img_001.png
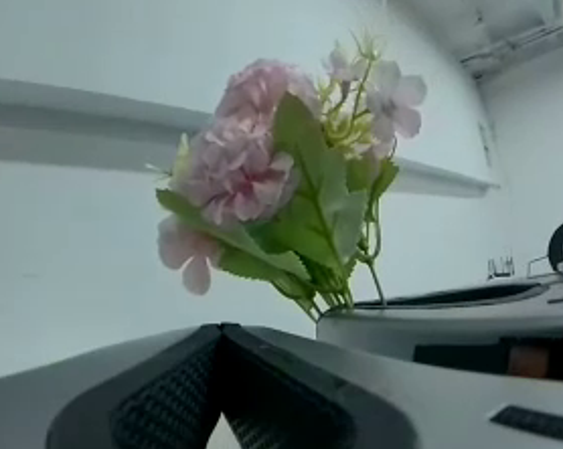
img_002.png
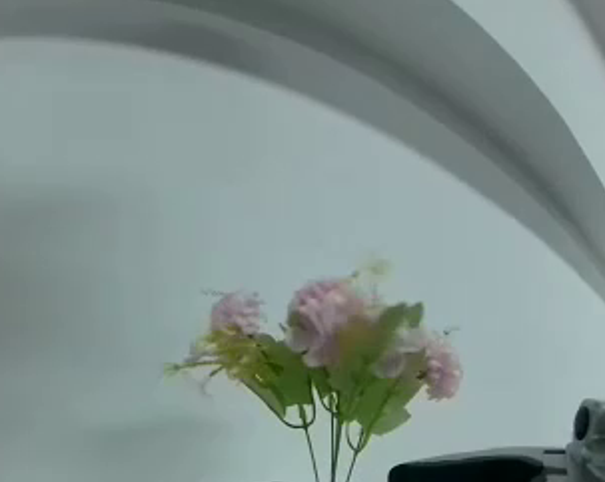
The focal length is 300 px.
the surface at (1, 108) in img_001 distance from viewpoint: 508 mm.
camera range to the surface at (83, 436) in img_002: 194 mm.
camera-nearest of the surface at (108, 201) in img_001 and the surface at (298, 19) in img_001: The surface at (108, 201) in img_001.
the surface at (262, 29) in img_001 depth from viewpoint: 1001 mm.
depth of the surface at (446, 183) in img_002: 535 mm.
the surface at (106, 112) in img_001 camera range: 677 mm.
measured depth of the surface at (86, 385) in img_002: 213 mm.
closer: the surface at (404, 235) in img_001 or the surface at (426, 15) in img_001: The surface at (404, 235) in img_001.
